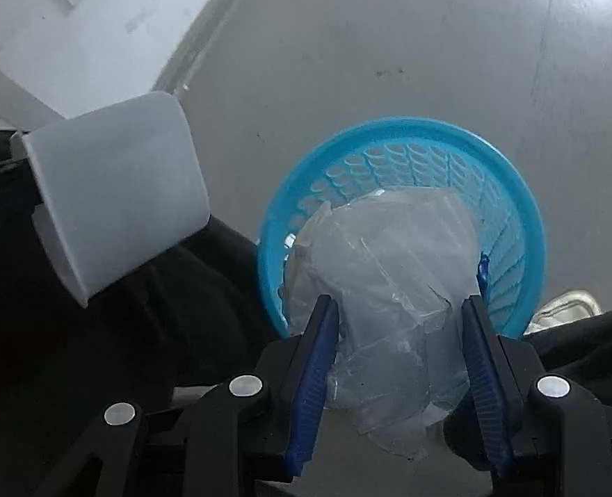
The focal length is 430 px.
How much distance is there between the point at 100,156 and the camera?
0.114 meters

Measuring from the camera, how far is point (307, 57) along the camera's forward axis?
2.514 feet

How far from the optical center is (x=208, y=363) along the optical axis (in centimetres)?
34.9

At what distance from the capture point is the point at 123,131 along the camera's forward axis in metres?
0.121

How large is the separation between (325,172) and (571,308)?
0.371 meters

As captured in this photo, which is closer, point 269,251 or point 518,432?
point 518,432

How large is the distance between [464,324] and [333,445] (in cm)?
54.5

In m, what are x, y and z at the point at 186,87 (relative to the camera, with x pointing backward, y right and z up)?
(-0.862, -0.274, 0.338)

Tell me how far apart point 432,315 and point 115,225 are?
0.093m

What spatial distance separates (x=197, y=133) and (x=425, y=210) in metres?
0.764

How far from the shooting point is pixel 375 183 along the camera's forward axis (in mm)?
486

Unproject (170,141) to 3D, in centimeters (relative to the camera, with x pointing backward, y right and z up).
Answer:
(-13.0, -4.5, 3.3)

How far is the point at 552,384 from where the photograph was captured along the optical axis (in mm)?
71

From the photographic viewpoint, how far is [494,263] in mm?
492

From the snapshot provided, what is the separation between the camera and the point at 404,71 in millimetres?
683

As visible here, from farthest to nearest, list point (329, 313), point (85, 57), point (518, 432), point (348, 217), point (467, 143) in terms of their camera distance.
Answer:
point (85, 57) > point (467, 143) > point (348, 217) > point (329, 313) > point (518, 432)

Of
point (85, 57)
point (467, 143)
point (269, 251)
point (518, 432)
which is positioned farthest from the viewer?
point (85, 57)

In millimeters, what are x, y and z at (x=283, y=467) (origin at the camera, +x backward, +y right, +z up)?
(-70, -6, -39)

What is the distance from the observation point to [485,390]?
8.4cm

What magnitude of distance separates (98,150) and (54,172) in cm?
1.6

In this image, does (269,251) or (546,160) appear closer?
(269,251)

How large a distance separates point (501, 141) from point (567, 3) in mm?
352
